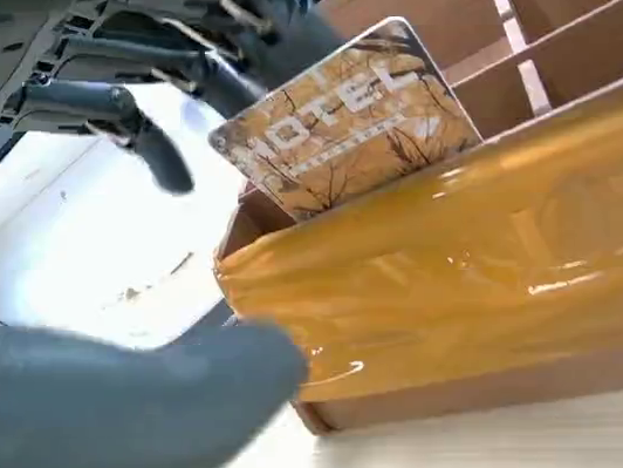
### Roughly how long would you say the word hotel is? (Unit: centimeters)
5.4

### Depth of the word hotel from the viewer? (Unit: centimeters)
11.7

